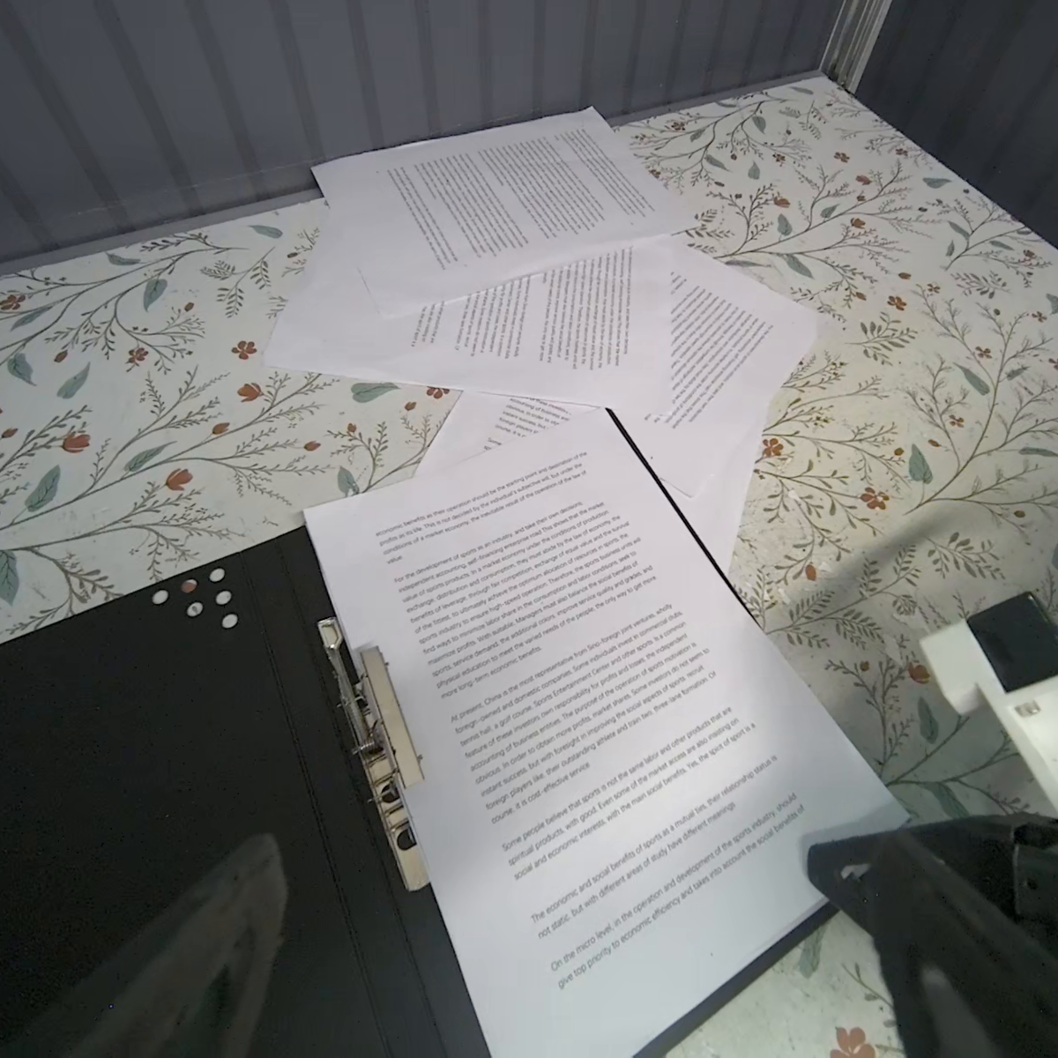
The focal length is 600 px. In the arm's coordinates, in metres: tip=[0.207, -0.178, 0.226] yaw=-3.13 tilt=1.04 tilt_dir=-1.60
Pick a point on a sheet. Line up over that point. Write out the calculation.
Sheet: at (640, 765)
Going straight down, the gripper lands at: (538, 917)
Gap right in the image ≈ 0.052 m
Gap up in the image ≈ 0.062 m
Image right, in the arm's axes = (cos(yaw), sin(yaw)) = (cos(-3.13), sin(-3.13)) = (-1.000, -0.012)
Image up, in the arm's axes = (-sin(yaw), cos(yaw)) = (0.012, -1.000)
Move = gap right × image right + gap up × image up = 0.052 × (-1.000, -0.012) + 0.062 × (0.012, -1.000) = (-0.051, -0.063) m
New position = tip + move = (0.207, -0.178) + (-0.051, -0.063) = (0.156, -0.241) m
Distance to move = √((-0.051)² + (-0.063)²) = 0.081 m
Lined up before moving (within 0.02 m)? 0.081 ≥ 0.02, so no
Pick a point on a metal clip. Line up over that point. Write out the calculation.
Metal clip: at (370, 707)
Going straight down, the gripper lands at: (538, 917)
Gap right in the image ≈ -0.089 m
Gap up in the image ≈ 0.086 m
Image right, in the arm's axes = (cos(yaw), sin(yaw)) = (cos(-3.13), sin(-3.13)) = (-1.000, -0.012)
Image up, in the arm's axes = (-sin(yaw), cos(yaw)) = (0.012, -1.000)
Move = gap right × image right + gap up × image up = -0.089 × (-1.000, -0.012) + 0.086 × (0.012, -1.000) = (0.090, -0.085) m
New position = tip + move = (0.207, -0.178) + (0.090, -0.085) = (0.297, -0.263) m
Distance to move = √(0.090² + (-0.085)²) = 0.124 m
Lined up before moving (within 0.02 m)? 0.124 ≥ 0.02, so no
